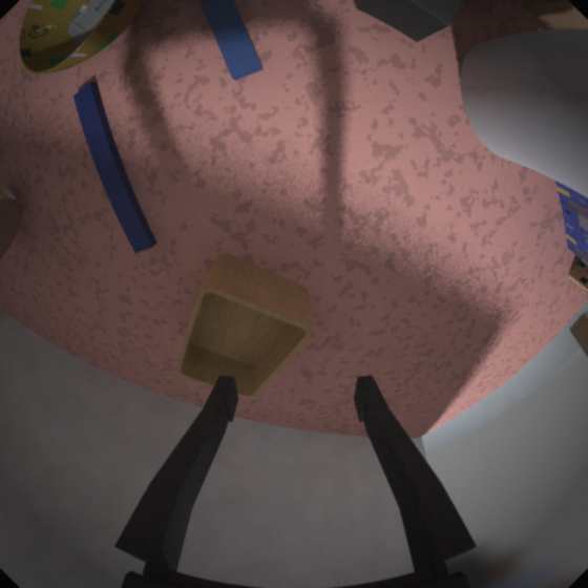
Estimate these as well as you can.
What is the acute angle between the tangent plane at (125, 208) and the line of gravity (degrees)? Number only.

90

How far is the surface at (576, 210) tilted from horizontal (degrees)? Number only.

90

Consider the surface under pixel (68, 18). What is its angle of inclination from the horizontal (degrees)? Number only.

52

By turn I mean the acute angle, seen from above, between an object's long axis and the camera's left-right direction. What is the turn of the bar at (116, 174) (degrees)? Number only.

78

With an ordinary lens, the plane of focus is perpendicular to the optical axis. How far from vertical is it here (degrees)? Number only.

51

